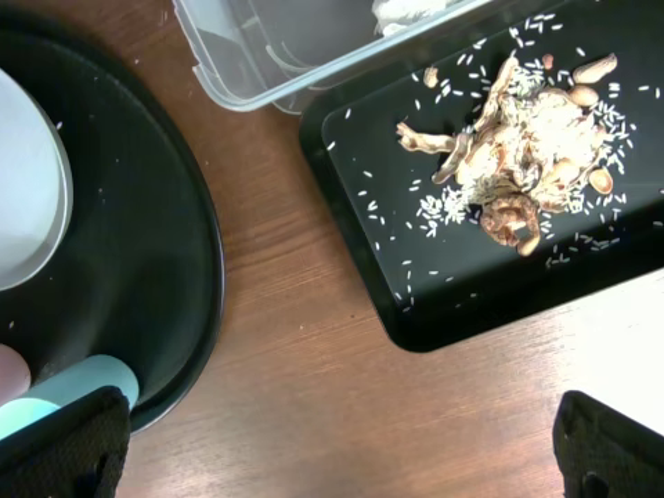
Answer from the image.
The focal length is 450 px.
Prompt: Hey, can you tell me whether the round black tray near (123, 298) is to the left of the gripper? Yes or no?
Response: Yes

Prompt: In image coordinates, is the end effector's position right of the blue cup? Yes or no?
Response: Yes

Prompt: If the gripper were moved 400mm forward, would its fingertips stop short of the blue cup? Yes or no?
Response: No

